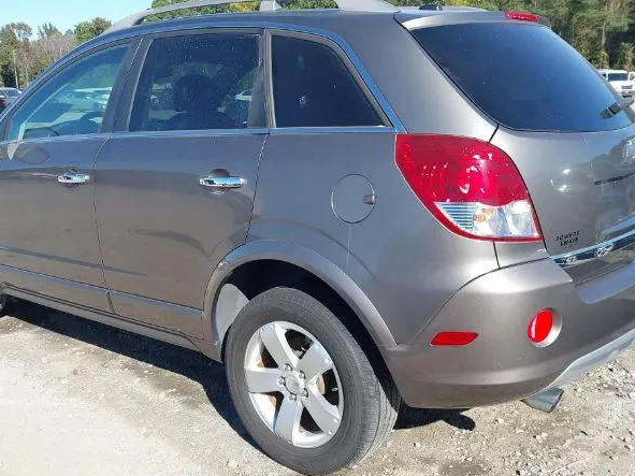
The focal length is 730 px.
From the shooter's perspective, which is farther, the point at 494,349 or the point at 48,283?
the point at 48,283

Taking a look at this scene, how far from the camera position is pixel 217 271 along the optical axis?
125 inches

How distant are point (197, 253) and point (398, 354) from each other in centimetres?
107

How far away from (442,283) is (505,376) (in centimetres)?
42

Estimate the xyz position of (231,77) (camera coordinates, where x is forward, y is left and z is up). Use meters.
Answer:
(3.33, 0.40, 0.74)

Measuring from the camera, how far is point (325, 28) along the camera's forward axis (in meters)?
3.01

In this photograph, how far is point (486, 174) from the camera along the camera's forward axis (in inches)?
100

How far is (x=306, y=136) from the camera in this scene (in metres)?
2.92

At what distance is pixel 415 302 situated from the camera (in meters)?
2.60

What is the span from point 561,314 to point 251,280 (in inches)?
52.4

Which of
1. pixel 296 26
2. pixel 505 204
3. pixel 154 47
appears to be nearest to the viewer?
pixel 505 204

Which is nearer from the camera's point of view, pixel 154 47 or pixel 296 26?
pixel 296 26

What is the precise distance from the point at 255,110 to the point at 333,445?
4.77 feet

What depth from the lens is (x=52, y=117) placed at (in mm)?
4196

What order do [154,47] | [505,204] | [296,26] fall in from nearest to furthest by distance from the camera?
1. [505,204]
2. [296,26]
3. [154,47]

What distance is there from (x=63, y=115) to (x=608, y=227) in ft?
9.72

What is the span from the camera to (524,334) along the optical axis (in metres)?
2.56

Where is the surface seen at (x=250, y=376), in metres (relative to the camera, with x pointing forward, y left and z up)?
(3.16, 0.29, -0.61)

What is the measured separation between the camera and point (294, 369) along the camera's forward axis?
301 cm

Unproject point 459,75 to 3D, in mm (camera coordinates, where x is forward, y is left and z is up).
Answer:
(2745, -529, 606)

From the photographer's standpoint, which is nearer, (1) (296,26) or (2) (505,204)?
(2) (505,204)

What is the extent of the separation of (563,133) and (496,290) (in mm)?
701

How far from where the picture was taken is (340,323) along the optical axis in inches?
112
